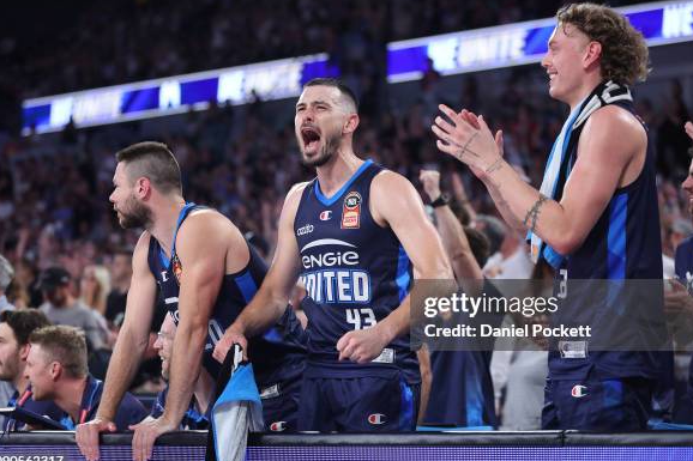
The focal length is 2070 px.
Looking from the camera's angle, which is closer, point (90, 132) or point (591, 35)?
point (591, 35)

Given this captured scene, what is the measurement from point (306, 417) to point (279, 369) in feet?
2.88

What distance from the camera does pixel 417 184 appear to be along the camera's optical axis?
23377 millimetres

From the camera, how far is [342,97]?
27.2 ft

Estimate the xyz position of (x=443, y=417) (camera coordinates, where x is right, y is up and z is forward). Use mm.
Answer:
(530, -1026, 11359)

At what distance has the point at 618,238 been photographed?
6.27 meters

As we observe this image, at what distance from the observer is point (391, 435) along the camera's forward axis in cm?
638

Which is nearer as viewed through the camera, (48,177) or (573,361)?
(573,361)

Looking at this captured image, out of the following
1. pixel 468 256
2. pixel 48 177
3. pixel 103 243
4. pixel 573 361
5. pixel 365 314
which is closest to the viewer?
pixel 573 361

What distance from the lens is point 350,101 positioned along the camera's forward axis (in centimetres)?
838

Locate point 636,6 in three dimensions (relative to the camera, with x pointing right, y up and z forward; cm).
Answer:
(371, 287, 2651)

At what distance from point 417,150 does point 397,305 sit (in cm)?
1716

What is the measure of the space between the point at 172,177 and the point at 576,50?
2.42m

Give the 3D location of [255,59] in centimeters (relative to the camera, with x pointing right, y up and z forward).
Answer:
(-152, 288, 3478)

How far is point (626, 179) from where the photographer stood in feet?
20.5

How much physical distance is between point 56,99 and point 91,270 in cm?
1994

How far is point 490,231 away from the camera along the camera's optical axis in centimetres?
1472

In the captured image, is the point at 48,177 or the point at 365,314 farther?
the point at 48,177

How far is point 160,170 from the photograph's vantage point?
849cm

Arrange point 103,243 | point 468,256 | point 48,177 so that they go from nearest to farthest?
point 468,256 → point 103,243 → point 48,177

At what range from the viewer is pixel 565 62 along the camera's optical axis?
6.63 m

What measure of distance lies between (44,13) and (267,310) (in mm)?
38789

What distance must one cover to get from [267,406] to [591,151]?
2.95 m
